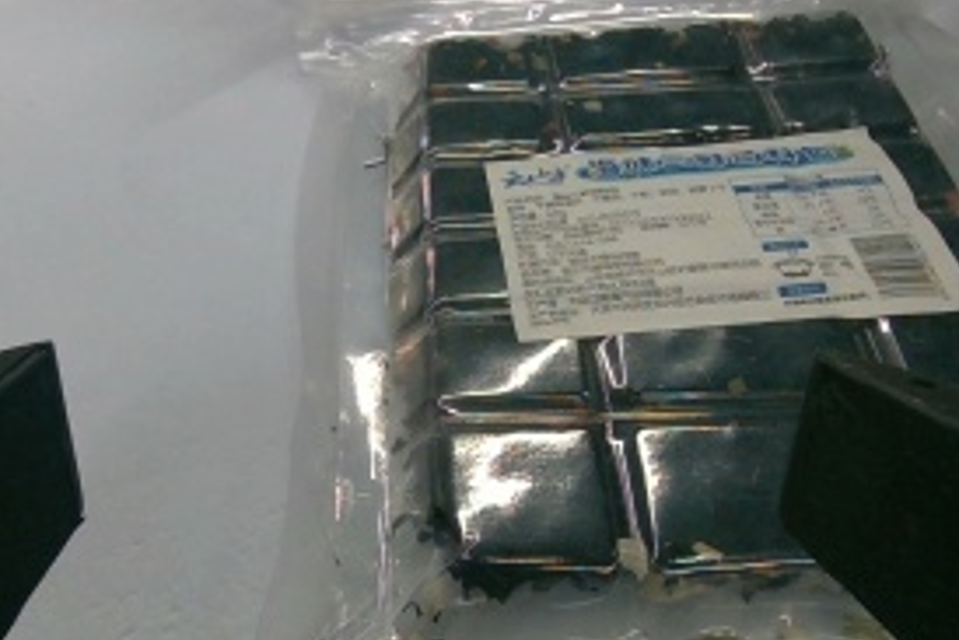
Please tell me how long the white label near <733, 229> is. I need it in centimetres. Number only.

9.2

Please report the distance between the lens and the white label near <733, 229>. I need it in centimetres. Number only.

16.5

